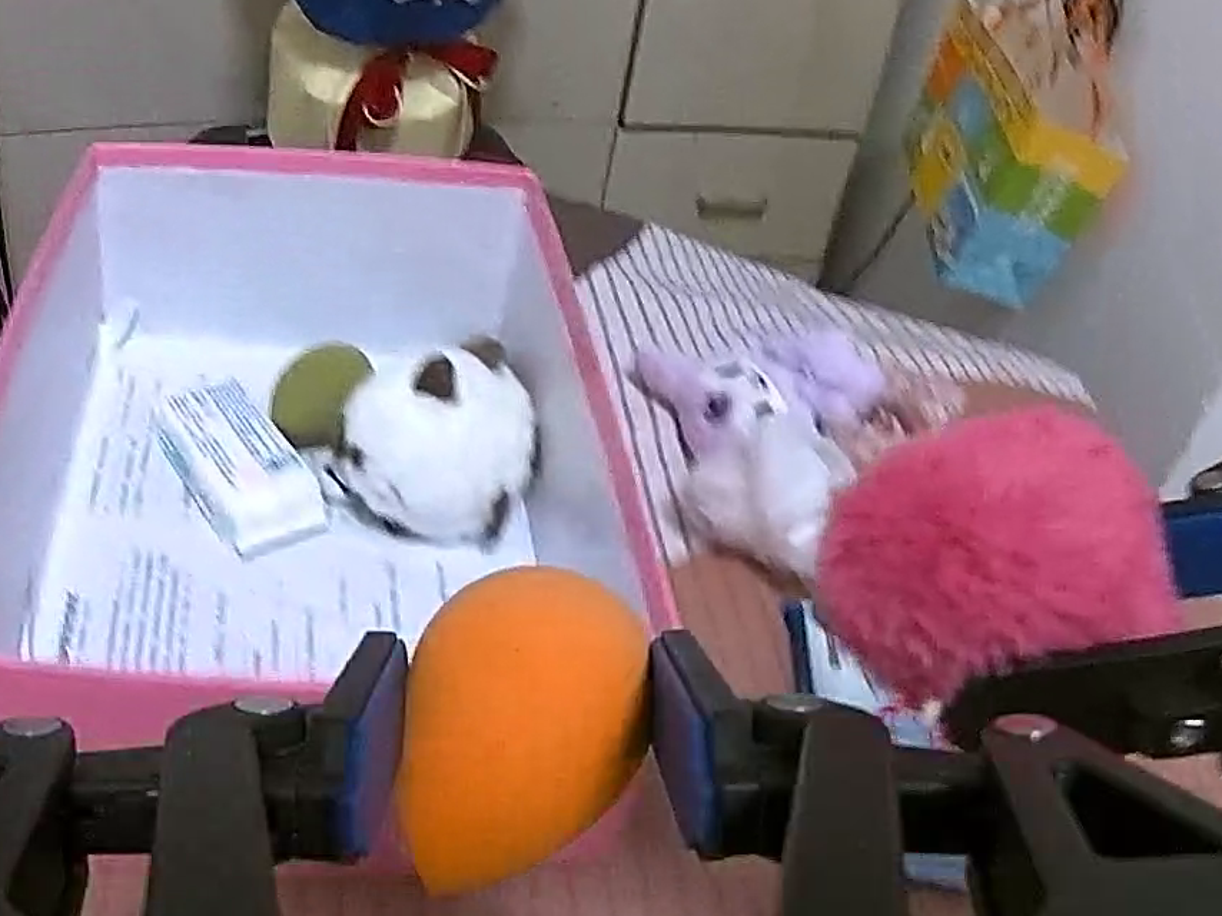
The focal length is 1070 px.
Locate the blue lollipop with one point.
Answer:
Blue lollipop not found.
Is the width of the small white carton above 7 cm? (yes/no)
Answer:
No.
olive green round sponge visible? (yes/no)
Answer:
Yes.
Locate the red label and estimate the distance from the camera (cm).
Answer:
Not in frame.
